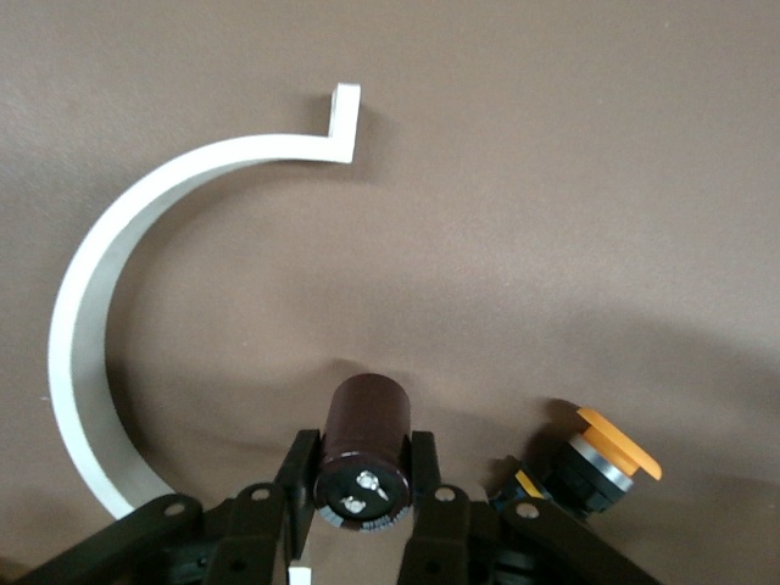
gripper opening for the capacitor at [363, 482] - 26 mm
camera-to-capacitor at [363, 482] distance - 133 mm
